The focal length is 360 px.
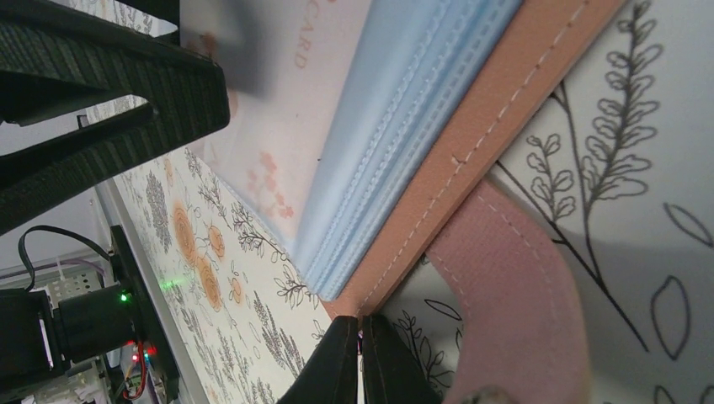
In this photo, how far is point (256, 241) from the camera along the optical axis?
14.5 cm

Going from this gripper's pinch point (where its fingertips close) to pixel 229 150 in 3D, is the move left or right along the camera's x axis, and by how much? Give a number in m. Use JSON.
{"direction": "left", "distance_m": 0.043}

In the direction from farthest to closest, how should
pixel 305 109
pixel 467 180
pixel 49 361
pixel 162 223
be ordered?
pixel 49 361 → pixel 162 223 → pixel 305 109 → pixel 467 180

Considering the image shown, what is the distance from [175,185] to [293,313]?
0.431 ft

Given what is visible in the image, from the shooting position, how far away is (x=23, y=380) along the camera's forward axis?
284mm

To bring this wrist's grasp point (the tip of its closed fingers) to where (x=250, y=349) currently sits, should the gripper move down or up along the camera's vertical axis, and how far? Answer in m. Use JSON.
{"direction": "down", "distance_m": 0.037}

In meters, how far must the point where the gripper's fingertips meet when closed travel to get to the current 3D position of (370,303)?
0.009

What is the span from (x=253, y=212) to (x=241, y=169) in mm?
14

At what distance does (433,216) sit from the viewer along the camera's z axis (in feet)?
0.240

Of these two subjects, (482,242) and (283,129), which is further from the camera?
(283,129)

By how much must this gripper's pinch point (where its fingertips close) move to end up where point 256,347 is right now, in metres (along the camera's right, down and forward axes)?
(-0.050, 0.033, 0.073)

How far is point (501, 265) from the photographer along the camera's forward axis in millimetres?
66

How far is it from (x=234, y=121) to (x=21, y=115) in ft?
0.225

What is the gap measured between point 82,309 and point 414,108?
15.53 inches

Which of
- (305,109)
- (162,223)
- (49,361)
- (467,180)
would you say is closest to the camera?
(467,180)

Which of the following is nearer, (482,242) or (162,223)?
(482,242)

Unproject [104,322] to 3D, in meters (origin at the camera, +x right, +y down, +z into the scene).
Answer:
(-0.239, 0.111, 0.337)

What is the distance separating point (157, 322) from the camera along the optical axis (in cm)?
33.8

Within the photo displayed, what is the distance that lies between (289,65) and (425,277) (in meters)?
0.059

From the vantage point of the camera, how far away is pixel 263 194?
11.0 centimetres

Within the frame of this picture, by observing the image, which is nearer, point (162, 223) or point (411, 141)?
point (411, 141)

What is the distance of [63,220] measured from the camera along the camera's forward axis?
1.962ft

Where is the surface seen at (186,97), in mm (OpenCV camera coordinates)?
(-36, -23, 76)

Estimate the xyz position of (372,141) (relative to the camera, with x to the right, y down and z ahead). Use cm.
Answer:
(0.3, -1.3, 7.5)

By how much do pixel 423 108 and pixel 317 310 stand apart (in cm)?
7.9

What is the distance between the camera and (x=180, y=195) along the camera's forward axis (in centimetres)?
21.3

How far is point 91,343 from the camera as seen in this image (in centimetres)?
33.0
